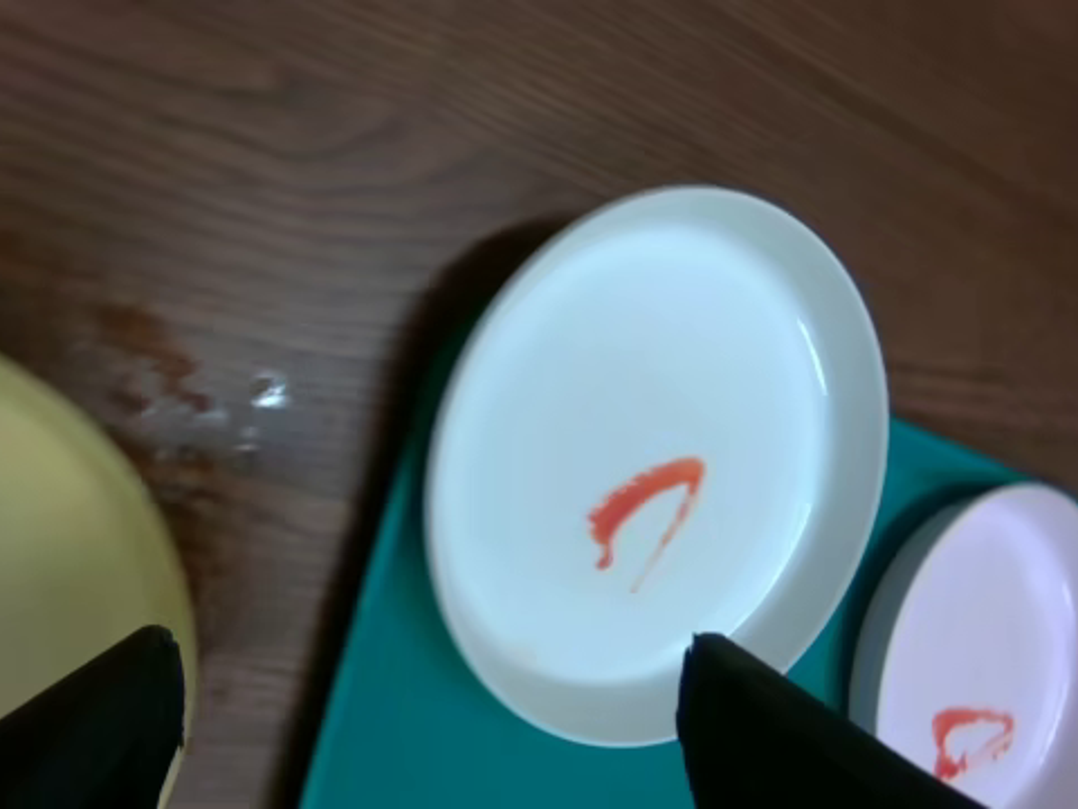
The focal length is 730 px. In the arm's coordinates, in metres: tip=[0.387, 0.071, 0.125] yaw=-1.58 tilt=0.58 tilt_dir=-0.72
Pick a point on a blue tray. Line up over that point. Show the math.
Blue tray: pixel (425, 744)
Spot straight below the gripper: (251, 508)
Offset right in the image ≈ 0.057 m
Offset up in the image ≈ -0.082 m
Image right, in the arm's axes = (cos(yaw), sin(yaw)) = (cos(-1.58), sin(-1.58)) = (-0.009, -1.000)
Image up, in the arm's axes = (-sin(yaw), cos(yaw)) = (1.000, -0.009)
Move = offset right × image right + offset up × image up = 0.057 × (-0.009, -1.000) + (-0.082) × (1.000, -0.009) = (-0.083, -0.056) m
Goal = tip + move = (0.387, 0.071) + (-0.083, -0.056) = (0.304, 0.015) m
Length of the move = √((-0.083)² + (-0.056)²) = 0.100 m
Lined up before moving (within 0.02 m)? 0.100 ≥ 0.02, so no
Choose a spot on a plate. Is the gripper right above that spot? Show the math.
Plate: pixel (661, 448)
Spot straight below the gripper: (251, 508)
Offset right in the image ≈ 0.144 m
Offset up in the image ≈ 0.015 m
Image right, in the arm's axes = (cos(yaw), sin(yaw)) = (cos(-1.58), sin(-1.58)) = (-0.009, -1.000)
Image up, in the arm's axes = (-sin(yaw), cos(yaw)) = (1.000, -0.009)
Move = offset right × image right + offset up × image up = 0.144 × (-0.009, -1.000) + 0.015 × (1.000, -0.009) = (0.014, -0.144) m
Goal = tip + move = (0.387, 0.071) + (0.014, -0.144) = (0.401, -0.073) m
Length of the move = √(0.014² + (-0.144)²) = 0.145 m
Lined up (within 0.02 m)? 0.145 ≥ 0.02, so no
